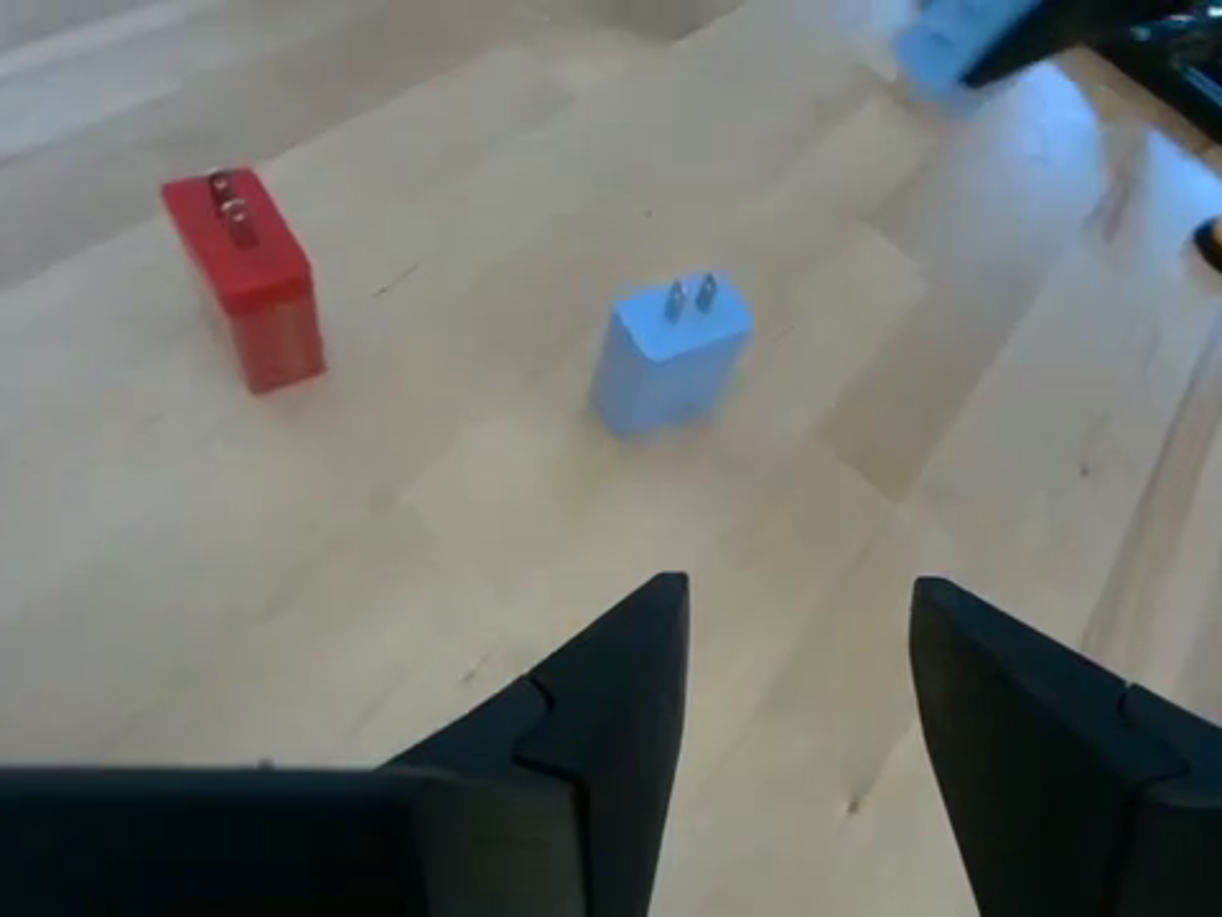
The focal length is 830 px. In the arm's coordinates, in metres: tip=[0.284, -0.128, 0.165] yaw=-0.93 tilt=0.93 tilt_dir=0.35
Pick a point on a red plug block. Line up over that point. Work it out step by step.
Red plug block: at (245, 253)
Spot straight below the gripper: (552, 802)
Error right in the image ≈ -0.116 m
Error up in the image ≈ 0.139 m
Image right, in the arm's axes = (cos(yaw), sin(yaw)) = (cos(-0.93), sin(-0.93)) = (0.598, -0.802)
Image up, in the arm's axes = (-sin(yaw), cos(yaw)) = (0.802, 0.598)
Move = error right · image right + error up · image up = -0.116 · (0.598, -0.802) + 0.139 · (0.802, 0.598) = (0.042, 0.176) m
Goal = tip + move = (0.284, -0.128) + (0.042, 0.176) = (0.326, 0.048) m
Distance to move = √(0.042² + 0.176²) = 0.181 m
Lined up before moving (within 0.02 m)? 0.181 ≥ 0.02, so no
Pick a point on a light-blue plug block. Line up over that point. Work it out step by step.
Light-blue plug block: at (681, 327)
Spot straight below the gripper: (552, 802)
Error right in the image ≈ 0.018 m
Error up in the image ≈ 0.144 m
Image right, in the arm's axes = (cos(yaw), sin(yaw)) = (cos(-0.93), sin(-0.93)) = (0.598, -0.802)
Image up, in the arm's axes = (-sin(yaw), cos(yaw)) = (0.802, 0.598)
Move = error right · image right + error up · image up = 0.018 · (0.598, -0.802) + 0.144 · (0.802, 0.598) = (0.126, 0.072) m
Goal = tip + move = (0.284, -0.128) + (0.126, 0.072) = (0.410, -0.056) m
Distance to move = √(0.126² + 0.072²) = 0.145 m
Lined up before moving (within 0.02 m)? 0.145 ≥ 0.02, so no
